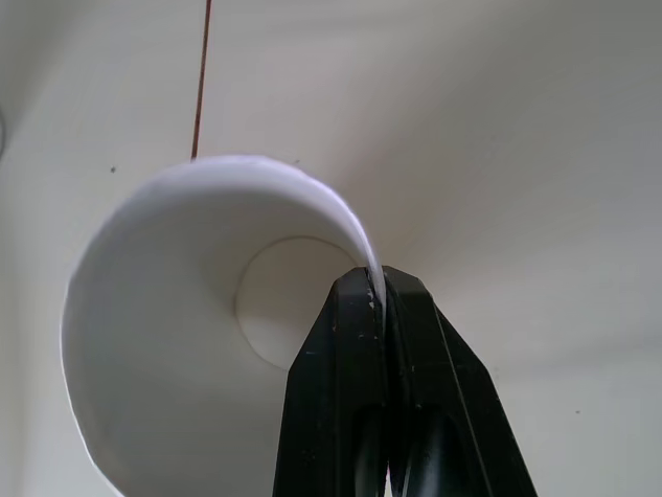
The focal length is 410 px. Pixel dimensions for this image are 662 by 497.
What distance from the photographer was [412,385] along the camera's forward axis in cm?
6.0

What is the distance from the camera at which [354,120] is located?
16.6 centimetres

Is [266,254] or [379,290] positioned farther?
[266,254]

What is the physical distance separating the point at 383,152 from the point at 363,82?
0.03 metres

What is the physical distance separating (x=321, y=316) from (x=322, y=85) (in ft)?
0.41

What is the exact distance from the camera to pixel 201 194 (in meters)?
0.09

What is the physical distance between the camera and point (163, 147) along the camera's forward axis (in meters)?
0.19

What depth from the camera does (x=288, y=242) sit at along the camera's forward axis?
0.495 ft

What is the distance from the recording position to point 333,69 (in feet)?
0.56

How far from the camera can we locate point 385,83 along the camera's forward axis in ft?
0.54

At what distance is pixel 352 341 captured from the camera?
6.7 cm

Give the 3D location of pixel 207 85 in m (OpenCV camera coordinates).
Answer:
(-0.057, -0.075, 0.189)

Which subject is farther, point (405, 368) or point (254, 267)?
point (254, 267)

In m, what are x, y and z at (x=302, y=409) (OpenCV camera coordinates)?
(-0.004, 0.023, 0.060)

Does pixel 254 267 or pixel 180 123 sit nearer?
pixel 254 267

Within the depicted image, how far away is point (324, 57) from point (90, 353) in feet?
0.47

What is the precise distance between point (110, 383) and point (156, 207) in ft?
0.12

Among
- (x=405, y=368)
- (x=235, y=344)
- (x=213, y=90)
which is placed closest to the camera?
(x=405, y=368)

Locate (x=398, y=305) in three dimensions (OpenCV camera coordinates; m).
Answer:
(0.012, 0.010, 0.072)

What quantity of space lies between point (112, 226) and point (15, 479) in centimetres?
19.3

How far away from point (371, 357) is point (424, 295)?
16 millimetres

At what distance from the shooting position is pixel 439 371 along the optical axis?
0.06 meters

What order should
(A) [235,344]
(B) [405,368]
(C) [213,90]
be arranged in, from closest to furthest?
(B) [405,368]
(A) [235,344]
(C) [213,90]
